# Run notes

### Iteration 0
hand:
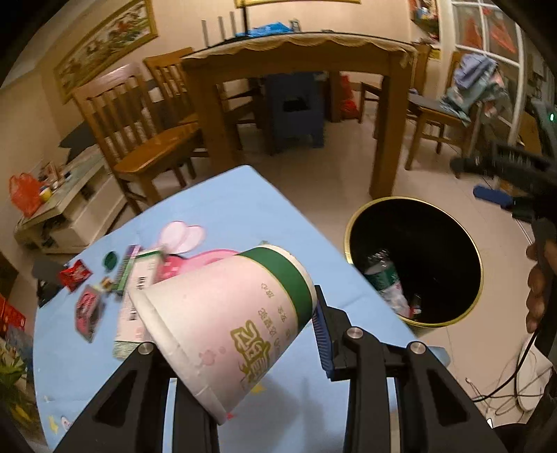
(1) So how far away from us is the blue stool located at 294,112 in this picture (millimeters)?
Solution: 1181 mm
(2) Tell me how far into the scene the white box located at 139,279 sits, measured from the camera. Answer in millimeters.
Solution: 220 mm
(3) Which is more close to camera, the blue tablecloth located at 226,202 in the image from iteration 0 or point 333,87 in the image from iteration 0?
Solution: the blue tablecloth located at 226,202 in the image from iteration 0

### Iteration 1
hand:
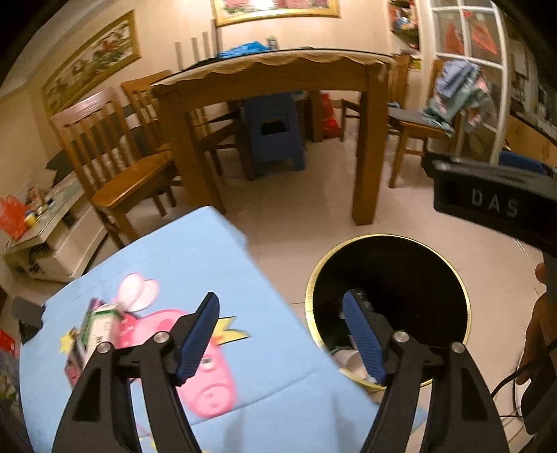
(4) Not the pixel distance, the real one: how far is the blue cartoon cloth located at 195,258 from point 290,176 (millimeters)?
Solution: 1196 mm

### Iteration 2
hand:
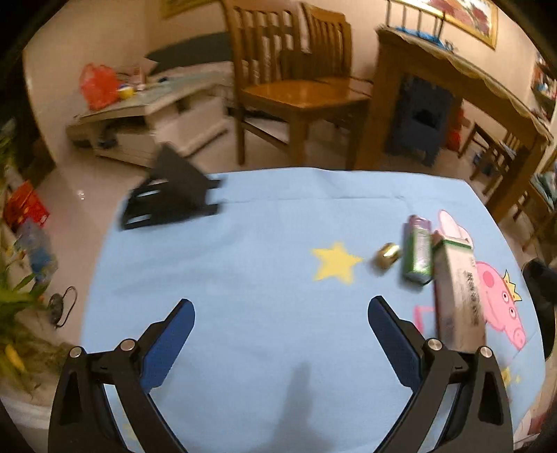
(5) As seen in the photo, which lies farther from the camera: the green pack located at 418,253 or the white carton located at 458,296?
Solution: the green pack
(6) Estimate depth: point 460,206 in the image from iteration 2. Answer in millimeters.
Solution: 259 mm
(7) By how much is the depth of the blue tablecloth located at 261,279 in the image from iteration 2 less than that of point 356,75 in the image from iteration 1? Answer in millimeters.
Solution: 319 mm
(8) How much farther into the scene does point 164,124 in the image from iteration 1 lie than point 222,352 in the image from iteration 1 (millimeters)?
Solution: 402 mm
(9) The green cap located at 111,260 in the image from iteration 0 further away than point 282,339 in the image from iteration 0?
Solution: yep
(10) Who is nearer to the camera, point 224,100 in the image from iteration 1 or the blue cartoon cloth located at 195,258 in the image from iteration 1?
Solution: the blue cartoon cloth located at 195,258 in the image from iteration 1
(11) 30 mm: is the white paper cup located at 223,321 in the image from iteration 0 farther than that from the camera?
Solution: yep
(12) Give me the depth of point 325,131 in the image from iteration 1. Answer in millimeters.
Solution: 1806 mm
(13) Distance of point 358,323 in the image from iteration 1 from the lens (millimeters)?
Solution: 88 mm
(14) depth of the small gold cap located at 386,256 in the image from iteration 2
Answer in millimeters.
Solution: 185 mm
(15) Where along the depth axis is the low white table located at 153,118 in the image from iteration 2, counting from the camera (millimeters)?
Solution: 810 mm
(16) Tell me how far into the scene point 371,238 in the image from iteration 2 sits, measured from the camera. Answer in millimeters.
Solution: 216 mm
